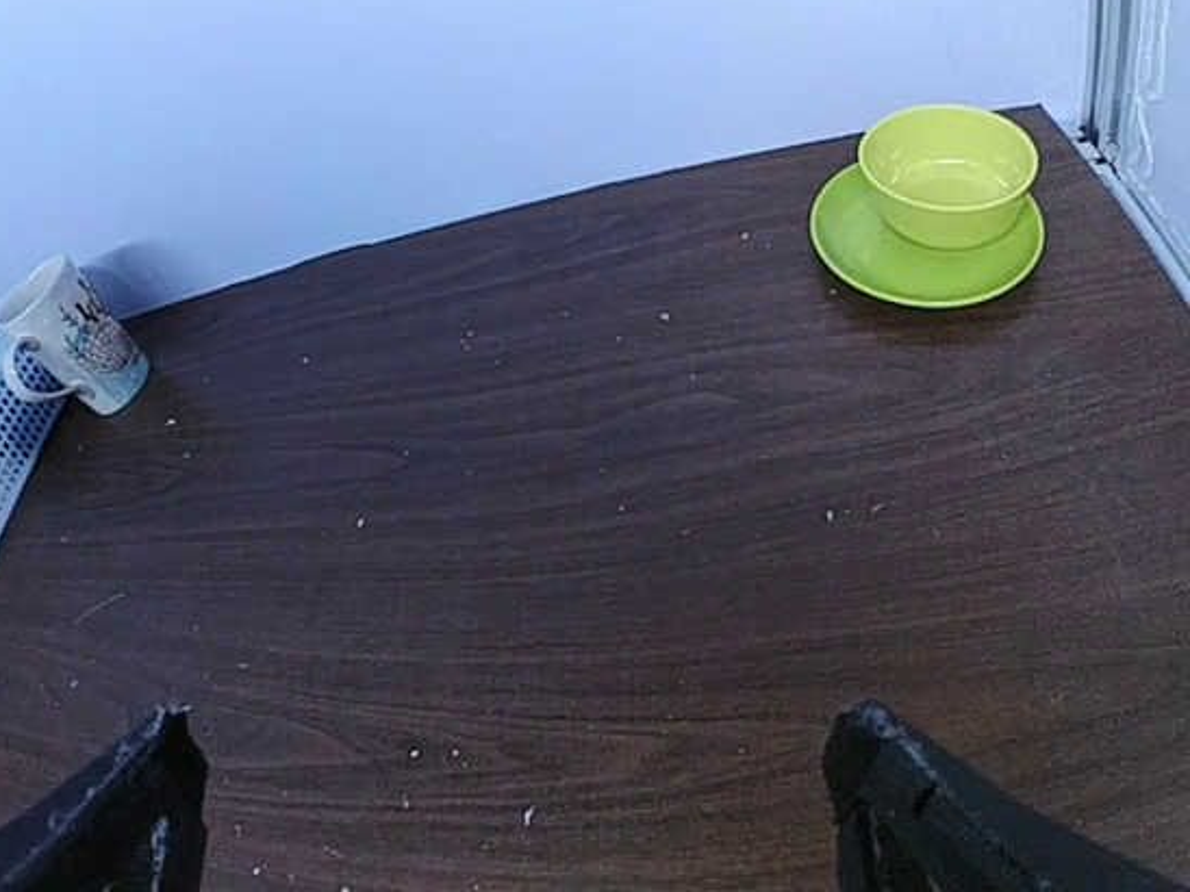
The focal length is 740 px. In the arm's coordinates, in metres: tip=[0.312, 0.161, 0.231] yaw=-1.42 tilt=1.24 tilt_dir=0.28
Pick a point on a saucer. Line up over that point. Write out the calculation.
Saucer: at (882, 263)
Going straight down, the gripper lands at: (719, 875)
Error right in the image ≈ 0.162 m
Error up in the image ≈ 0.303 m
Image right, in the arm's axes = (cos(yaw), sin(yaw)) = (cos(-1.42), sin(-1.42)) = (0.150, -0.989)
Image up, in the arm's axes = (-sin(yaw), cos(yaw)) = (0.989, 0.150)
Move = error right · image right + error up · image up = 0.162 · (0.150, -0.989) + 0.303 · (0.989, 0.150) = (0.324, -0.115) m
New position = tip + move = (0.312, 0.161) + (0.324, -0.115) = (0.636, 0.046) m
Distance to move = √(0.324² + (-0.115)²) = 0.344 m
Already lined up (within 0.02 m)? 0.344 ≥ 0.02, so no
